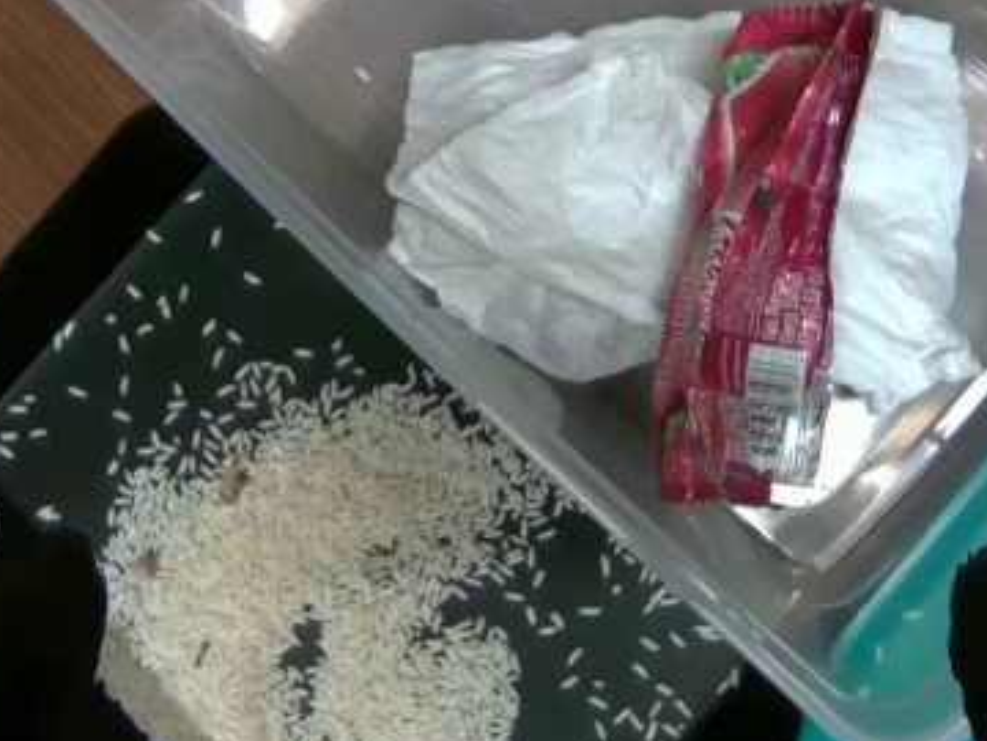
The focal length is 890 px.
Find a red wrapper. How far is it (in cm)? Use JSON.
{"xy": [738, 396], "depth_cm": 23.6}
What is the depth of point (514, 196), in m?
0.234
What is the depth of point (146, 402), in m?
0.310
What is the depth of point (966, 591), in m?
0.094
